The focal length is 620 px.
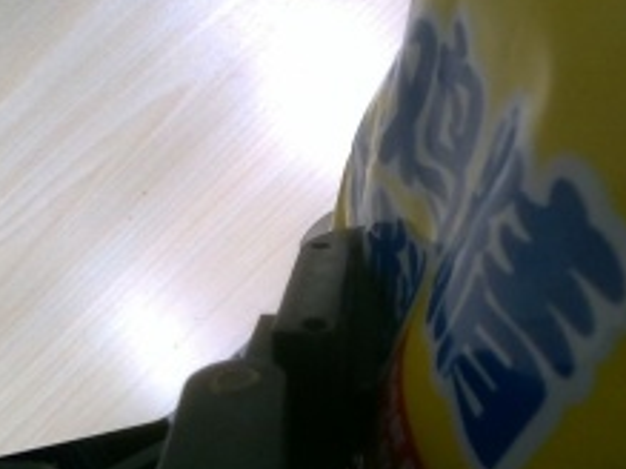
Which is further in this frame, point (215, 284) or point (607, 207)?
point (215, 284)

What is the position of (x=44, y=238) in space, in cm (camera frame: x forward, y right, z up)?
(27.7, -11.2, -0.2)

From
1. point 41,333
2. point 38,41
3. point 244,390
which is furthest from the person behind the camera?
point 41,333

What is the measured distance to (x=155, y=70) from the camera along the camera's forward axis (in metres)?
0.244

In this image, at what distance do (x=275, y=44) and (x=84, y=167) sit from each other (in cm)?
9.2

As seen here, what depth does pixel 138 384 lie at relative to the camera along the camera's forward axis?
0.409 metres

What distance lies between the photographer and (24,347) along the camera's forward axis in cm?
32.3

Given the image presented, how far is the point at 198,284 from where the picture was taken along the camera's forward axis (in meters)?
0.364

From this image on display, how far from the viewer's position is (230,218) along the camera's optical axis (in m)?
0.336

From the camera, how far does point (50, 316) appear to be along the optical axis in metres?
0.316

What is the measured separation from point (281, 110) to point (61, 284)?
13.1cm

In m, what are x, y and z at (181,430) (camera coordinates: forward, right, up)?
(0.071, -0.014, -0.022)

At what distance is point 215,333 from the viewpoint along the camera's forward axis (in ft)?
1.362

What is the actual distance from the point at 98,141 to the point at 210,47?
57 mm

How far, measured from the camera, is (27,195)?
257 mm

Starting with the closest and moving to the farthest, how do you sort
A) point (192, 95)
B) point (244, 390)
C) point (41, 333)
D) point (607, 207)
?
1. point (607, 207)
2. point (244, 390)
3. point (192, 95)
4. point (41, 333)

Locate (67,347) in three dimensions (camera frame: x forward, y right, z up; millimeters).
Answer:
(342, -127, -59)

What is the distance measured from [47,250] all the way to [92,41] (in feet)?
0.335

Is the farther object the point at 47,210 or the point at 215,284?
the point at 215,284

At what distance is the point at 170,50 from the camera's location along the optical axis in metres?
0.240

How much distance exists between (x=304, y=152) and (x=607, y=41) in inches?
11.07

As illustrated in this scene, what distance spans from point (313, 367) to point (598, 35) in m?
0.056
